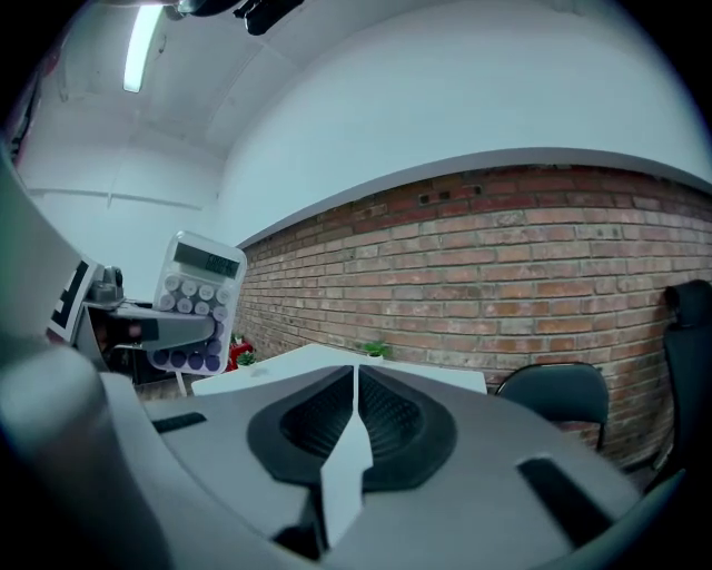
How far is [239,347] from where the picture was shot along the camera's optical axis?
1.277 metres

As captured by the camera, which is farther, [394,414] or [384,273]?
[384,273]

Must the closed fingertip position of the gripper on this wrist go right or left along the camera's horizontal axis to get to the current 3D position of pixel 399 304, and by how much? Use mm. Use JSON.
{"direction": "right", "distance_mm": 172}

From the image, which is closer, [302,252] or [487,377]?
[487,377]

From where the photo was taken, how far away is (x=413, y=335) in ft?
1.922

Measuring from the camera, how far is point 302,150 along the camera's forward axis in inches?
28.88

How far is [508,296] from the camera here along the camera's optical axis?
1.359 feet

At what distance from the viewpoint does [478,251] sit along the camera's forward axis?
467 mm

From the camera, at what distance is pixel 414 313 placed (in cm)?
58.6

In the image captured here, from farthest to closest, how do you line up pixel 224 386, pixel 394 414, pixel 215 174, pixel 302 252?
pixel 215 174, pixel 302 252, pixel 224 386, pixel 394 414

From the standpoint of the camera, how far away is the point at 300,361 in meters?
0.647

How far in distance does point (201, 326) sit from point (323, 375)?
0.470 feet

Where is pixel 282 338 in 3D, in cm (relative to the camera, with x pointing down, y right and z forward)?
(38.1, -50.4, 105.7)

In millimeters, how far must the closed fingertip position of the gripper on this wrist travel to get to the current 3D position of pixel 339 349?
723

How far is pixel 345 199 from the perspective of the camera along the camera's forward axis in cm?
67.2

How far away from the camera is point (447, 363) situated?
1.683 feet

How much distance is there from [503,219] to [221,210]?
7.840 ft

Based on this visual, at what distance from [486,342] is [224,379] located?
903 mm

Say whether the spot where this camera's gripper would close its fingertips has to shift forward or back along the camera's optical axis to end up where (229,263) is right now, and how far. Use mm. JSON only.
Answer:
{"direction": "forward", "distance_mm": 57}

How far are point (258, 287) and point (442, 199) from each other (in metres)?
1.345

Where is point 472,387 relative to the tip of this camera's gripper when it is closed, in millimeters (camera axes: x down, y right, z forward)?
(247, 338, 270)

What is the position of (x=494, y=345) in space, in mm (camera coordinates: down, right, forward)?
(202, 445, 432)

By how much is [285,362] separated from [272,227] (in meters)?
0.754

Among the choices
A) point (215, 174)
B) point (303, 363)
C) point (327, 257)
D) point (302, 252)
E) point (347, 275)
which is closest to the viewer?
point (303, 363)

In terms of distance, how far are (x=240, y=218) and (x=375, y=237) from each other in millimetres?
1169

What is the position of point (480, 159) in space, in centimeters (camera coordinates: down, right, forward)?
(-36.8, 36.9, 36.5)

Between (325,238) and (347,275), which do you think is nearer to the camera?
(347,275)
